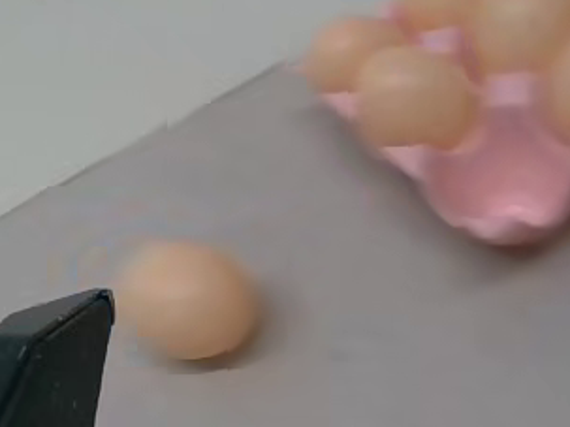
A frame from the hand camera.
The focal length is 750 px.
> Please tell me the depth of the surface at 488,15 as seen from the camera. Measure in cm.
27.6
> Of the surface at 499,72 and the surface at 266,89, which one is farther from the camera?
surface at 266,89
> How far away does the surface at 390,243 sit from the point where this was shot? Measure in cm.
25.9
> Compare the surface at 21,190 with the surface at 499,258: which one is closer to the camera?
surface at 499,258
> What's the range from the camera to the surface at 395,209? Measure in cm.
27.2
